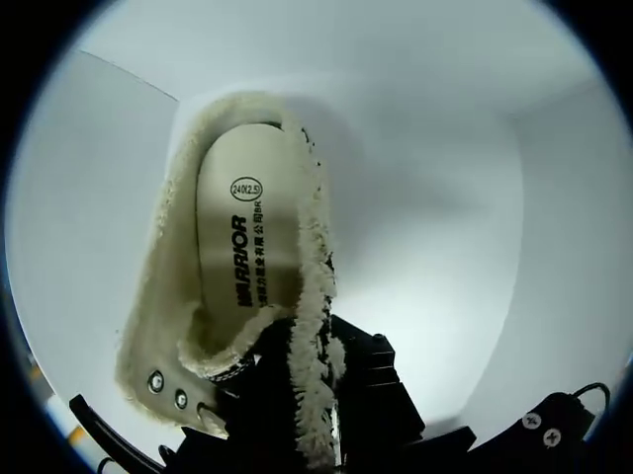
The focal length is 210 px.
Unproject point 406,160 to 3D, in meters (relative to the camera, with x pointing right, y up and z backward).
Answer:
(0.052, 0.051, -0.115)

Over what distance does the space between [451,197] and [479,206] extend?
0.027 m

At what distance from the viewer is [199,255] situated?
0.322ft

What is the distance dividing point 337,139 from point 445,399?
26.1cm

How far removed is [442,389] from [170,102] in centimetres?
35.8

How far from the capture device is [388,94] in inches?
4.27

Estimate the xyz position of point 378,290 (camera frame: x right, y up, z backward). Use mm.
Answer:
(36, -31, -127)

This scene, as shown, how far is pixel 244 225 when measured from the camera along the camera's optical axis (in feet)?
0.311

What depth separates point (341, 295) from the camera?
128 millimetres

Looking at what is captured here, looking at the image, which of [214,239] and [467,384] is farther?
[467,384]

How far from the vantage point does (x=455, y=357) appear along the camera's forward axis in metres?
0.136

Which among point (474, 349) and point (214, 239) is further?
point (474, 349)

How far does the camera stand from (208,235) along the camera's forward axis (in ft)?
0.316

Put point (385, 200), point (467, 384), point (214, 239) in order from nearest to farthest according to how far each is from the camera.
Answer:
1. point (214, 239)
2. point (385, 200)
3. point (467, 384)

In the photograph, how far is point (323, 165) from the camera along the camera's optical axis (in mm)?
117

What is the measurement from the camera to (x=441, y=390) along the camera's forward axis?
5.62 inches
